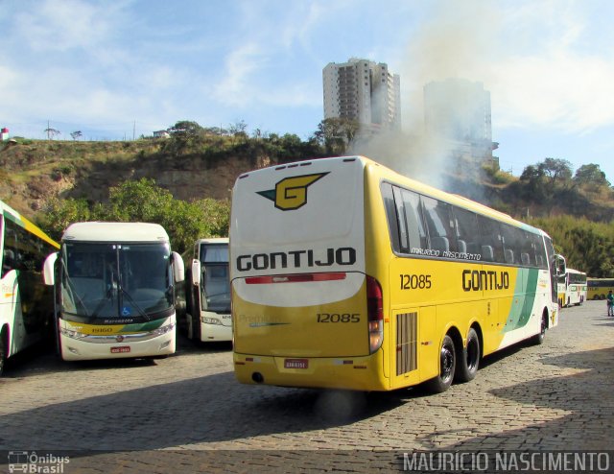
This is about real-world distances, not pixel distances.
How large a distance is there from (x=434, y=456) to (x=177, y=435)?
2.99 meters

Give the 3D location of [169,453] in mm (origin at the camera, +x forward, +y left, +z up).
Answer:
(5953, 1439, -2262)

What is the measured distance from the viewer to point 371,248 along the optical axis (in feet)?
22.5

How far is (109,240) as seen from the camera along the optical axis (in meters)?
12.9

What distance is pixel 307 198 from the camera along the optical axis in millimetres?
7359

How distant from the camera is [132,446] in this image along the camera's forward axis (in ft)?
20.5

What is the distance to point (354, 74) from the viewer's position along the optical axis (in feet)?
127

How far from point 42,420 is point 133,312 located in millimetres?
5043

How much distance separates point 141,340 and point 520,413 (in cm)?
822

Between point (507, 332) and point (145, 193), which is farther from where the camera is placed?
point (145, 193)

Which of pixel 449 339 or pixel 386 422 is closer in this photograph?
pixel 386 422

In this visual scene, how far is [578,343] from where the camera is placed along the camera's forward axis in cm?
1520

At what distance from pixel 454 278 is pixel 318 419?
10.7 ft

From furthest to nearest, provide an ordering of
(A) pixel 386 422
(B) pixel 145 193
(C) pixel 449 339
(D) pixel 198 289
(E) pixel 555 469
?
(B) pixel 145 193 → (D) pixel 198 289 → (C) pixel 449 339 → (A) pixel 386 422 → (E) pixel 555 469

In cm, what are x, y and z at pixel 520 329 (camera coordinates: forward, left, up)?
(1276, -478, -207)

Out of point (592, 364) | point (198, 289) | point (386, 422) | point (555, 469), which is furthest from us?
point (198, 289)

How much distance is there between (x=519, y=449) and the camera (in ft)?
18.5

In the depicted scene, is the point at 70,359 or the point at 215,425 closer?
the point at 215,425

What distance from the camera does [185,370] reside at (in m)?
12.1

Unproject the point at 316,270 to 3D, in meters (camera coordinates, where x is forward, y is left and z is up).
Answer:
(7.14, -0.11, -0.41)

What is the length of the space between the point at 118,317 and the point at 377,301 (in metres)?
7.51

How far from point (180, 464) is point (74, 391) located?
5203 millimetres

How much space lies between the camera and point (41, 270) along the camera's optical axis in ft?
51.8
